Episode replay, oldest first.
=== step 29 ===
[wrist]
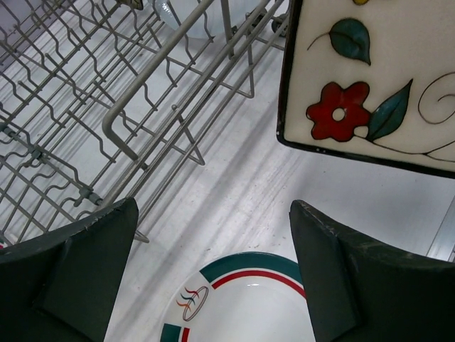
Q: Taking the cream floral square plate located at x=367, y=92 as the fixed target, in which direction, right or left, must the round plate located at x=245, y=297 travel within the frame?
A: right
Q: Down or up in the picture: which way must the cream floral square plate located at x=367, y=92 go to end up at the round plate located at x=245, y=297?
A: down
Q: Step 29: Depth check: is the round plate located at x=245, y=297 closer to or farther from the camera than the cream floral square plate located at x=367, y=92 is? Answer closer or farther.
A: farther
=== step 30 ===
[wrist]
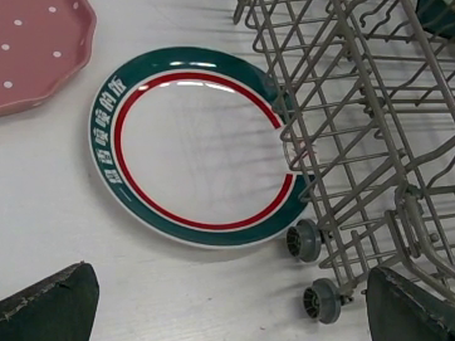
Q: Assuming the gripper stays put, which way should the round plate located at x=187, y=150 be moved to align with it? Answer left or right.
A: right
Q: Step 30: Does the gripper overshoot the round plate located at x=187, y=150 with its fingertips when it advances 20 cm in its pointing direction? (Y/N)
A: N
